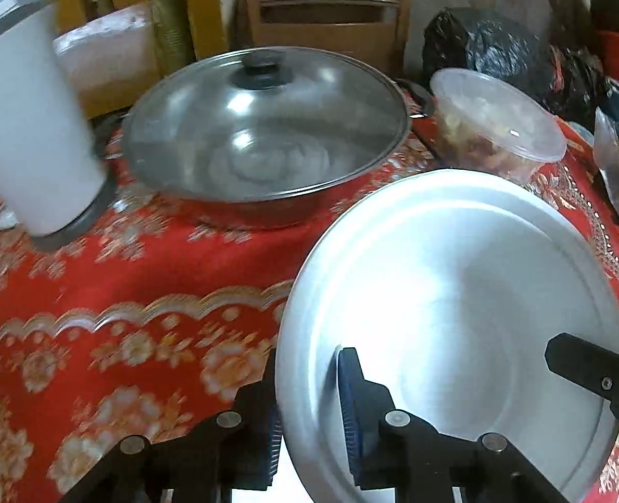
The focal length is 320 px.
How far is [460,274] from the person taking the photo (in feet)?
0.457

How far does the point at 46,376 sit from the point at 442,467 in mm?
315

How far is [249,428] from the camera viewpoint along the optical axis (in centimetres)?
7.4

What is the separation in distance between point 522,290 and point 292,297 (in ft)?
0.378

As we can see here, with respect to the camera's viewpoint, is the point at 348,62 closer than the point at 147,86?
Yes

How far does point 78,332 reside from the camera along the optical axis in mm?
229

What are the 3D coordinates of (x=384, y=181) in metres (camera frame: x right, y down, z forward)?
(0.079, -0.075, 0.329)

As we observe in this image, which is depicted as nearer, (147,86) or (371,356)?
(371,356)

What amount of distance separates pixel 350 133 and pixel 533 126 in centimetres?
21.4

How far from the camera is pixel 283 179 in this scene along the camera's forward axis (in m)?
0.328

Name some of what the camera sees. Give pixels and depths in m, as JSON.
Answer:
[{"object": "counter", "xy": [118, 272], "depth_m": 0.264}]

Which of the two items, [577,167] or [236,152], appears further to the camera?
[577,167]

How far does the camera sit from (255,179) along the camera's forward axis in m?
0.327

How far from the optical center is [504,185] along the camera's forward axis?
4.74 inches

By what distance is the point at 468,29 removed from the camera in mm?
457

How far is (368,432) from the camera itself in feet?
0.234

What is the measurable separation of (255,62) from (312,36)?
51.4 cm

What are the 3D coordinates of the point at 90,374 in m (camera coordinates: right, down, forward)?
(-0.185, 0.100, 0.210)
